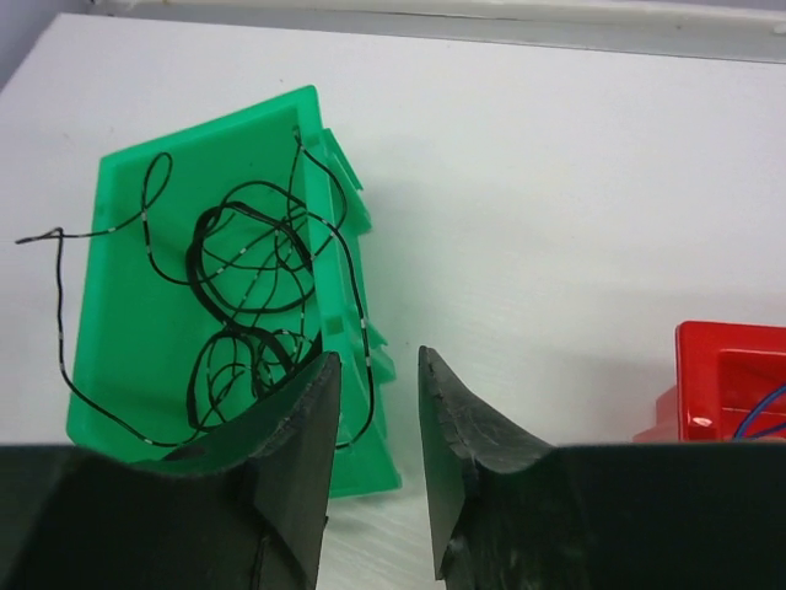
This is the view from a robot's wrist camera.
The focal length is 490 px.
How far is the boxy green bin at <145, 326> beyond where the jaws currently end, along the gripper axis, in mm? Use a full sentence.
In the pointing direction, the distance still to close between the jaws and the boxy green bin at <145, 326> is 59 millimeters.

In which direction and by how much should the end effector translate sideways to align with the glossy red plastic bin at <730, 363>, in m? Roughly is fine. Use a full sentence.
The side-to-side move that centers the gripper on the glossy red plastic bin at <730, 363> is 0.10 meters to the right.

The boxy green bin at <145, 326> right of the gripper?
Nope.

